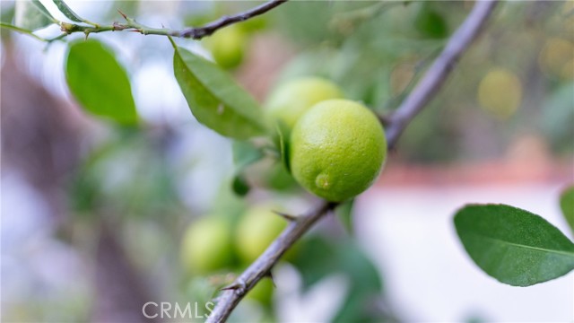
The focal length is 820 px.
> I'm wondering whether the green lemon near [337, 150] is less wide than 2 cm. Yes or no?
No.
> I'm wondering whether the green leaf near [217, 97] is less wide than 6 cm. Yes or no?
Yes.
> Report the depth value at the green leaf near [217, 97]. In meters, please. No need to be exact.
Its depth is about 0.40 m.
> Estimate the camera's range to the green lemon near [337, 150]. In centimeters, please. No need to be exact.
Close to 37 cm.
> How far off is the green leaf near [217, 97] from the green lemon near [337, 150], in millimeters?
Somewhere around 69 mm.
